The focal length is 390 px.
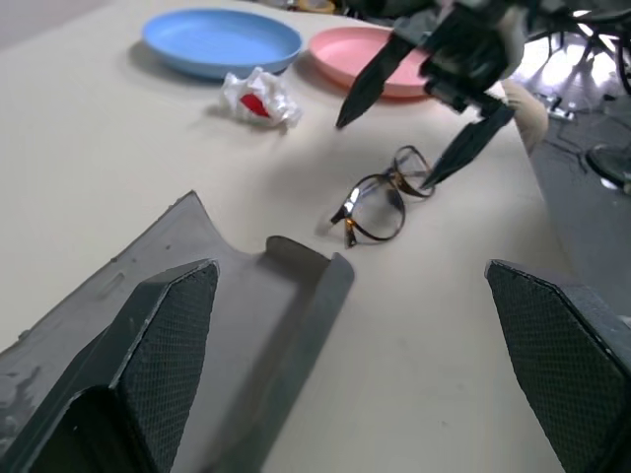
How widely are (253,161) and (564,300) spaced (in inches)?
11.50

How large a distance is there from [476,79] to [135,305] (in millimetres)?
259

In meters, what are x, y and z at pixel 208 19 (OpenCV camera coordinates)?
(-0.150, -0.307, 0.539)

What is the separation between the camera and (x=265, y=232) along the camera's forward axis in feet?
0.90

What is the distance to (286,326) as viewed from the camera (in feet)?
0.72

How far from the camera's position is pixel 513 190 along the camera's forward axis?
0.35 m

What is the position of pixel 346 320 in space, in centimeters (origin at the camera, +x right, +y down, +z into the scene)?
(1.8, 4.8, 22.8)

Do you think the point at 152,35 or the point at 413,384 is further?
the point at 152,35

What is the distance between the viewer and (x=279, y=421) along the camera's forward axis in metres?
0.18

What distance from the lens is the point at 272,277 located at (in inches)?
9.63

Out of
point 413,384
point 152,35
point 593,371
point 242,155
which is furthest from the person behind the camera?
point 152,35

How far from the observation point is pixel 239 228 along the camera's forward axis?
0.892 feet

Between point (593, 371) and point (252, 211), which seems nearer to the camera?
point (593, 371)

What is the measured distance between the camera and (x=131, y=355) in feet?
0.20

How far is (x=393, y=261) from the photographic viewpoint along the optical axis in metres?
0.27

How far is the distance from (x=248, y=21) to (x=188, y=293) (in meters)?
0.56

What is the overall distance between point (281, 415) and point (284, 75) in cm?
40.2

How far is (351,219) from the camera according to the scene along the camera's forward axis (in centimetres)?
28.6

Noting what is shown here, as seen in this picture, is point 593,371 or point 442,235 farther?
point 442,235

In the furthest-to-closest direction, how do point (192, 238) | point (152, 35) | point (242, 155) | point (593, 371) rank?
1. point (152, 35)
2. point (242, 155)
3. point (192, 238)
4. point (593, 371)

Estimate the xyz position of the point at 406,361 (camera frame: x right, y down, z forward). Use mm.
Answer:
(49, 67, 214)

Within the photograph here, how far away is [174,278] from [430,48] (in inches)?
9.70

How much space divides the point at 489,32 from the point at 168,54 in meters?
0.33
